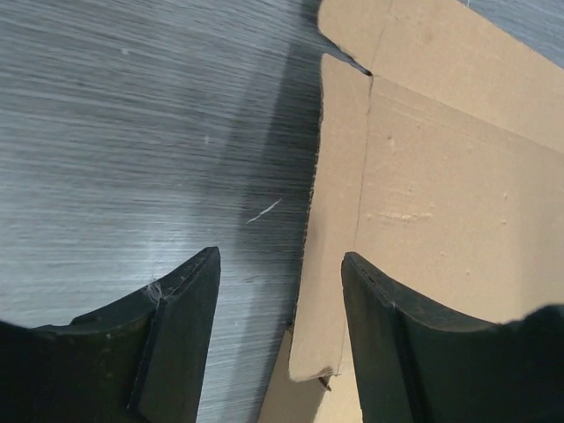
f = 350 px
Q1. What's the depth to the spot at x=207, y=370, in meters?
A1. Somewhere near 0.237 meters.

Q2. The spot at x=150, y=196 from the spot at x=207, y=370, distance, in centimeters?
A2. They're about 12.9 centimeters apart.

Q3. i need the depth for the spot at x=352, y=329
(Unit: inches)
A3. The depth is 4.9 inches.

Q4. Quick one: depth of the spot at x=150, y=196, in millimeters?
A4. Around 187 millimeters.

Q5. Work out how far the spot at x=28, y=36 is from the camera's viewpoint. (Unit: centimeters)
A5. Looks like 14.6 centimeters.

